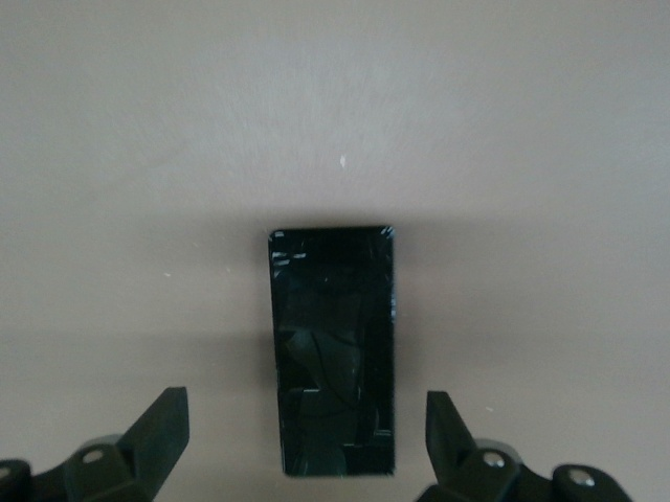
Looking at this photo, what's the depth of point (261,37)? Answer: 8.5 inches
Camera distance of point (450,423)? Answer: 4.8 inches
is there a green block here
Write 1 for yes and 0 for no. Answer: 0
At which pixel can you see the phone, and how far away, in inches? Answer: (332,344), 8.9 inches
